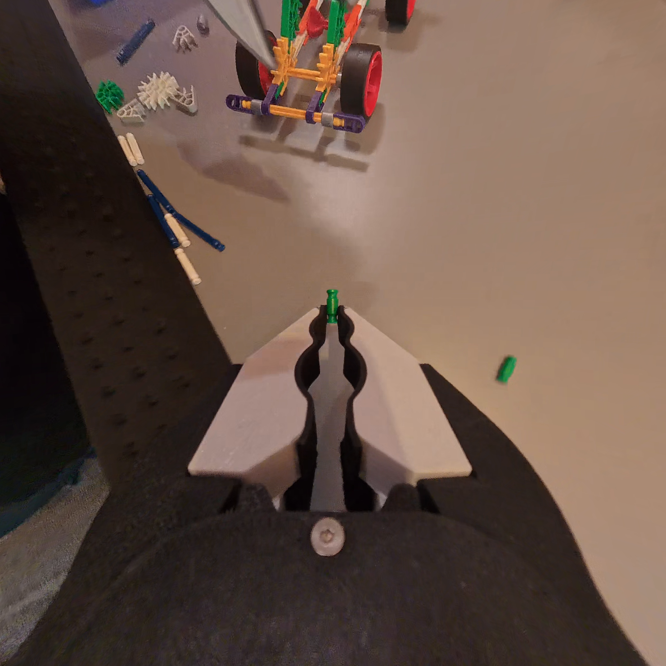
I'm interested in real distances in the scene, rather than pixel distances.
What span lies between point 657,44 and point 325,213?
291mm

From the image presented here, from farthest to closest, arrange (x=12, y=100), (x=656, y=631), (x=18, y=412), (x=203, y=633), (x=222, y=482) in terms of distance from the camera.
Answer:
(x=12, y=100)
(x=18, y=412)
(x=656, y=631)
(x=222, y=482)
(x=203, y=633)

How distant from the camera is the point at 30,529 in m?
1.126

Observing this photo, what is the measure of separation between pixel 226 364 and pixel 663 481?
0.876 ft

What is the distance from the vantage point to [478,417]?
3.02 inches

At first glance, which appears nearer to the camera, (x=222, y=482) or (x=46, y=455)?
(x=222, y=482)

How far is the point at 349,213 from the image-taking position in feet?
0.738

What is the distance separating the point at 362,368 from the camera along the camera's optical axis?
93 millimetres

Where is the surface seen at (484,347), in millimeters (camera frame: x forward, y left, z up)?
(190, -99, -10)

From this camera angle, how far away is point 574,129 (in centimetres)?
22.1

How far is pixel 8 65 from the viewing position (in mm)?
276

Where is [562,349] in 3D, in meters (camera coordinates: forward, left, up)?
(0.185, -0.146, -0.010)

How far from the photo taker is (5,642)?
1.057m

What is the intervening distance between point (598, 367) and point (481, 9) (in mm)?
315

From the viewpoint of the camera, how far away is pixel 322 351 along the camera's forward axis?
201 mm

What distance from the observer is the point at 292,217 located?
23.0cm

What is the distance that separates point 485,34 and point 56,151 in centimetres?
37.6

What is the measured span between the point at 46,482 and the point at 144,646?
0.423 meters

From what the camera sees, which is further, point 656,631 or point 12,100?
point 12,100

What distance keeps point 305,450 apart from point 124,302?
7.85 inches

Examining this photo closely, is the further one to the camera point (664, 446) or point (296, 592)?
point (664, 446)

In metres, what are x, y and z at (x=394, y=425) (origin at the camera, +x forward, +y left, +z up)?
(0.074, -0.016, -0.024)

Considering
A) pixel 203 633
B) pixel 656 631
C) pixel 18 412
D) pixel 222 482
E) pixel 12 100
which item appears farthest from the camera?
pixel 12 100
